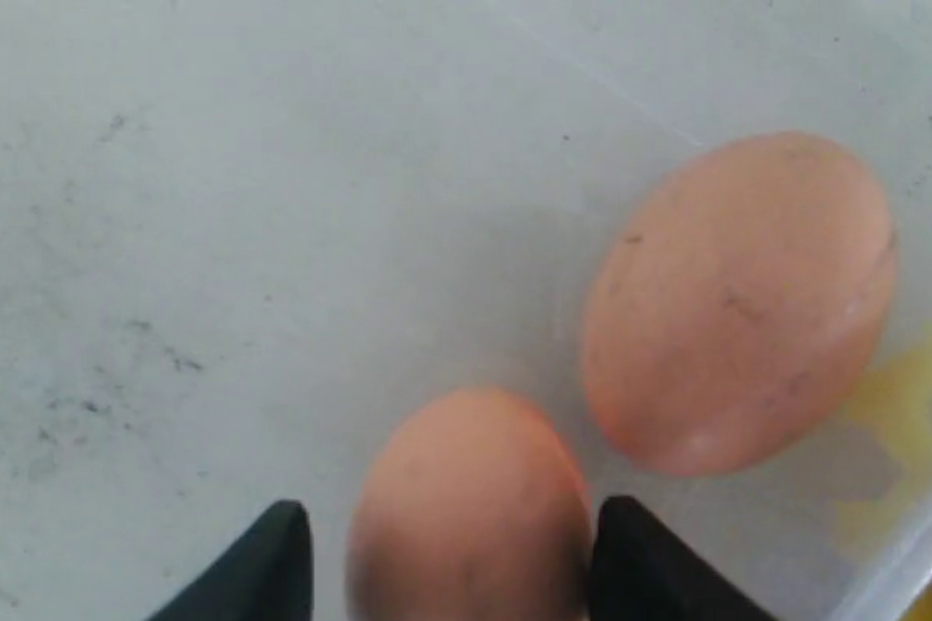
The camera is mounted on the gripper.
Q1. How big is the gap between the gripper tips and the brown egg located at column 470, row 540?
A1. Roughly 0.3 in.

